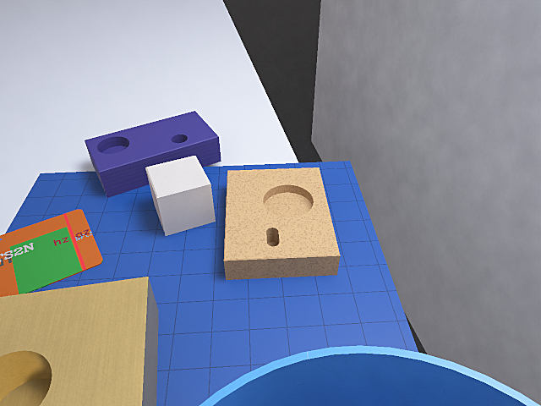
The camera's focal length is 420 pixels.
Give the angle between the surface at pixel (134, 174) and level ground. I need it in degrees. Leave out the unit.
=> 90
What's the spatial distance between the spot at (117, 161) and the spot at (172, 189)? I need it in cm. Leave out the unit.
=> 6.2
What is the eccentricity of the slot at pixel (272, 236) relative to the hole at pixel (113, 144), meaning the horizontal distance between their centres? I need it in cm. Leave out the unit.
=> 13.7
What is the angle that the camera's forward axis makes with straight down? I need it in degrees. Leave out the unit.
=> 49
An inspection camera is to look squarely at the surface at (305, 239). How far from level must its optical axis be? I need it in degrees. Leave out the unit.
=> 90
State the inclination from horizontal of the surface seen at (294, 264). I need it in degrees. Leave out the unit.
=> 90
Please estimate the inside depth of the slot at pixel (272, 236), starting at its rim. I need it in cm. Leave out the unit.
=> 1.1
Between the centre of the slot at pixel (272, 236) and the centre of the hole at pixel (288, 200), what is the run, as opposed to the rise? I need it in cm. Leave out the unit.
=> 3.2
